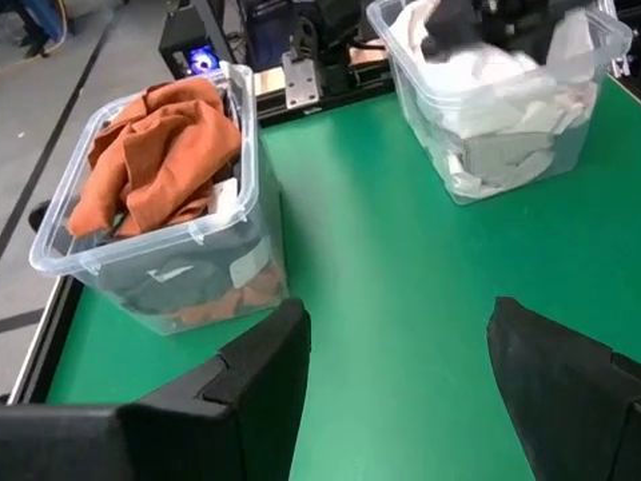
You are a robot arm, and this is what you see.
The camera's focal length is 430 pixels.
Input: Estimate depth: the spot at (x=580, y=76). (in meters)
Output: It's about 0.347 m away.
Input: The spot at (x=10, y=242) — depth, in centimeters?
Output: That's 232.6 cm.
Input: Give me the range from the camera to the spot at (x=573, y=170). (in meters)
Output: Its depth is about 0.469 m.
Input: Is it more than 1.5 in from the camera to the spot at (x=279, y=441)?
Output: yes
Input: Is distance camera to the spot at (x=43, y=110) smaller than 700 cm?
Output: yes
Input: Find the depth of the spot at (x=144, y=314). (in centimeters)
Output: Around 43.0 cm.
